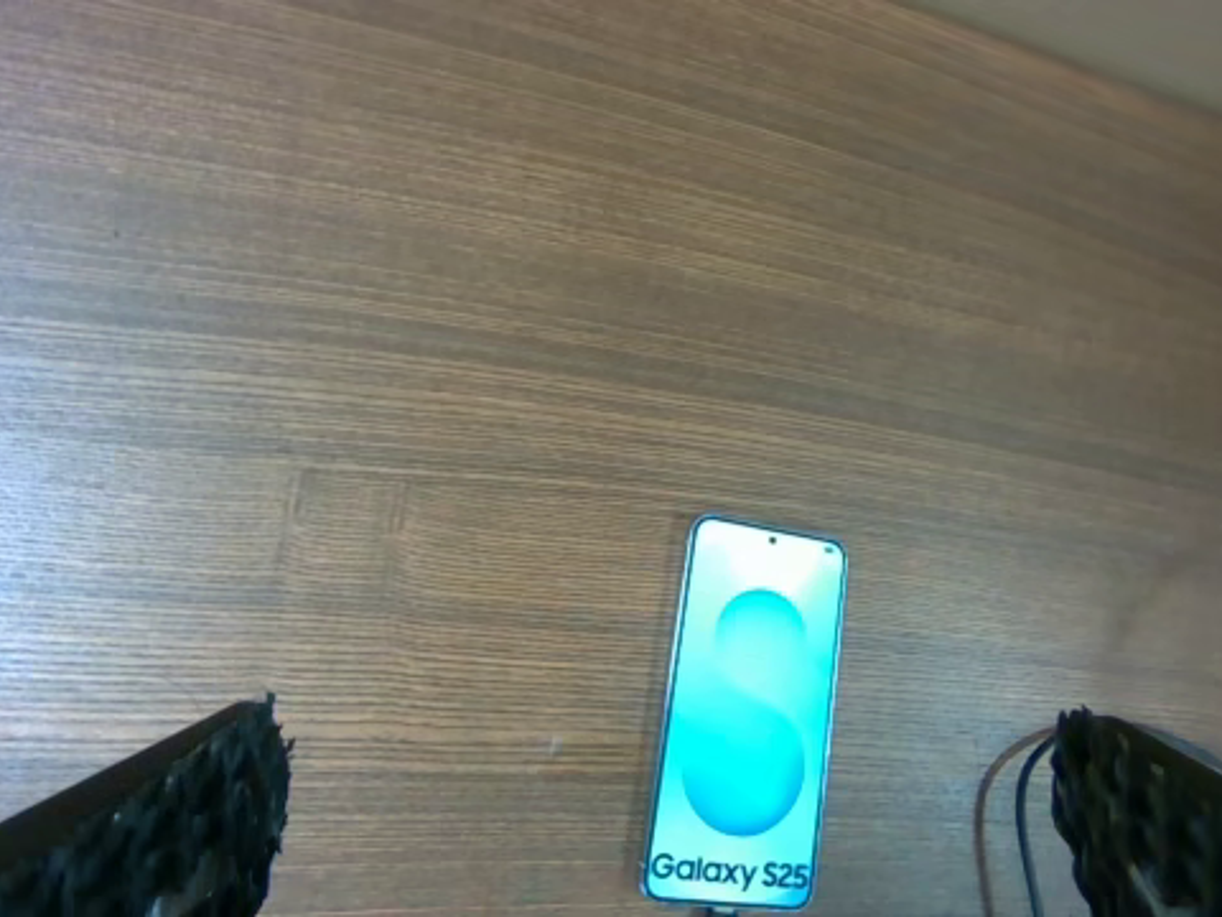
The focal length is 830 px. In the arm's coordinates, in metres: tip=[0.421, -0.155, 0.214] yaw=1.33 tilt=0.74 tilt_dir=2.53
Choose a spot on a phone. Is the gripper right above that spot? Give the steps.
Phone: at (731, 852)
Going straight down, the gripper lands at: (489, 681)
Offset right in the picture ≈ 0.094 m
Offset up in the picture ≈ -0.063 m
Picture right, in the arm's axes = (cos(yaw), sin(yaw)) = (cos(1.33), sin(1.33)) = (0.238, 0.971)
Picture up, in the arm's axes = (-sin(yaw), cos(yaw)) = (-0.971, 0.238)
Move = offset right × picture right + offset up × picture up = 0.094 × (0.238, 0.971) + (-0.063) × (-0.971, 0.238) = (0.084, 0.076) m
Target = tip + move = (0.421, -0.155) + (0.084, 0.076) = (0.505, -0.079) m
Length of the move = √(0.084² + 0.076²) = 0.113 m
Lined up (within 0.02 m)? 0.113 ≥ 0.02, so no
